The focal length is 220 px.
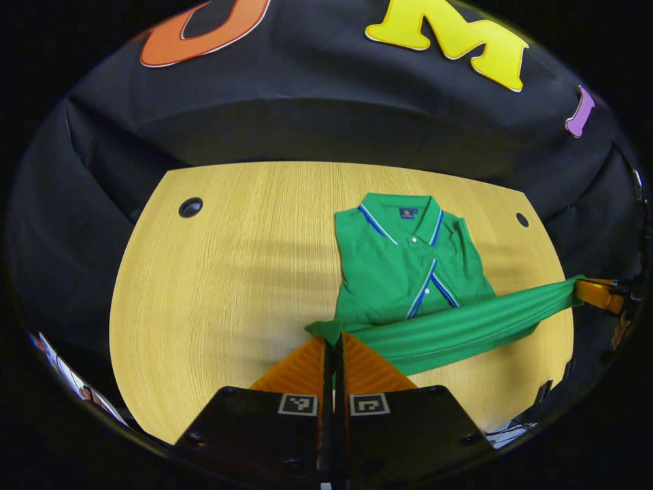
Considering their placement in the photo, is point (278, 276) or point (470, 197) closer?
point (278, 276)

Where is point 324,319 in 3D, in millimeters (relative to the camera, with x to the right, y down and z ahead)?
(-3, 115, 281)

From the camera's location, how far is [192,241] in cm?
33.0

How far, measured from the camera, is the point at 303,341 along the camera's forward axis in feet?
0.86

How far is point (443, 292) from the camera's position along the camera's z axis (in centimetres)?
30.3

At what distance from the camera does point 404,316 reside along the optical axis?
280mm

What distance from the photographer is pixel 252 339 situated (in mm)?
256

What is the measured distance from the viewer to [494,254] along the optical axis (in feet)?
1.16

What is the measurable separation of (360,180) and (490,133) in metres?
0.34

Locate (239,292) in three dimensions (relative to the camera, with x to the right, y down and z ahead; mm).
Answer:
(-128, 78, 291)

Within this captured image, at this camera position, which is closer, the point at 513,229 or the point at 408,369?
the point at 408,369

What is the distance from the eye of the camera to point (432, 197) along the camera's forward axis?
0.41 meters

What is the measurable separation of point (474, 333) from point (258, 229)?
37.7 cm

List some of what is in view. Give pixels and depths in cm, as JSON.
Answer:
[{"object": "green polo shirt", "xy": [404, 269], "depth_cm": 32.7}, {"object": "wooden table", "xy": [230, 286], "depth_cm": 29.5}]

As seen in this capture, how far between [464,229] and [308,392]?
0.42 m

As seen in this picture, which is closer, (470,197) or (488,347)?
(488,347)

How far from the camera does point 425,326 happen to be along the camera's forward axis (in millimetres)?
226

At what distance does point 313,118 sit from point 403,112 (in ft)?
0.55
